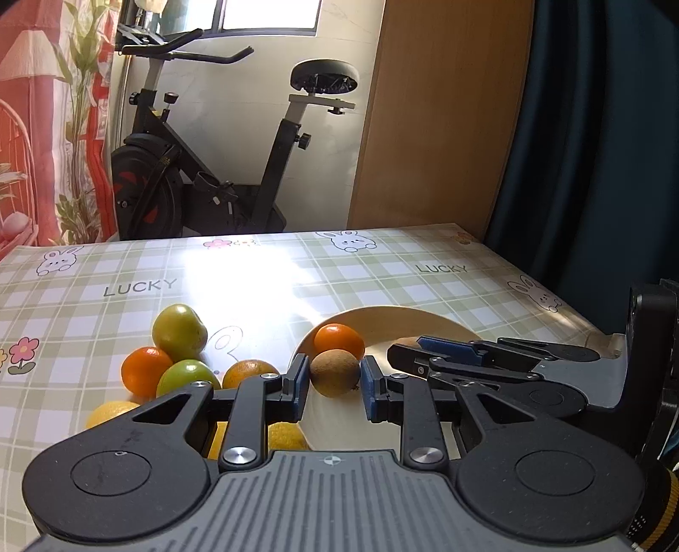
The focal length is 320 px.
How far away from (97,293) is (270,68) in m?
1.11

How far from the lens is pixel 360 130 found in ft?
3.93

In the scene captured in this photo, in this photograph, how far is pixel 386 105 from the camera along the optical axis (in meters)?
0.54

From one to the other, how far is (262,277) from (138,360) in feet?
0.64

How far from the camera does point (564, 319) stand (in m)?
0.38

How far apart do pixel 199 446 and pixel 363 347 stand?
0.19m

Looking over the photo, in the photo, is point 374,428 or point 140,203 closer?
point 374,428

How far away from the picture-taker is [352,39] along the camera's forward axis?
0.92 meters

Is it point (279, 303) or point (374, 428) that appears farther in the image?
point (279, 303)

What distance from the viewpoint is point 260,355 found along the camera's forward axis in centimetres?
26.4

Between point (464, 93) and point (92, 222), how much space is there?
3.626 ft

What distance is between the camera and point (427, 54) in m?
0.47

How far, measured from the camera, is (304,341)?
0.25 m

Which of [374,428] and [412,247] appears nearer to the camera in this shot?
[374,428]

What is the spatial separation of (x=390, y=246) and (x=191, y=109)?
1165mm

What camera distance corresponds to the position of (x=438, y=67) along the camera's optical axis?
0.48 metres

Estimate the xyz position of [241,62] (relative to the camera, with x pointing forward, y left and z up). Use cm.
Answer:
(99.2, 36.1, 89.1)

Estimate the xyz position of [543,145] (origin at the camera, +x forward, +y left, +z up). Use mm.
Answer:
(489, -424, 286)

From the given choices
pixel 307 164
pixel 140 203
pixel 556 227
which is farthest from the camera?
pixel 307 164

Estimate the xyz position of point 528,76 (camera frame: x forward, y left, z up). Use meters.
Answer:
(0.450, -0.402, 0.432)

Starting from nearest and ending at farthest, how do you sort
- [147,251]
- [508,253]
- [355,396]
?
[355,396], [147,251], [508,253]

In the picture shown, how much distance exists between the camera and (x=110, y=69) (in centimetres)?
67.0

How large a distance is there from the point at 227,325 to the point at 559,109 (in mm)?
691
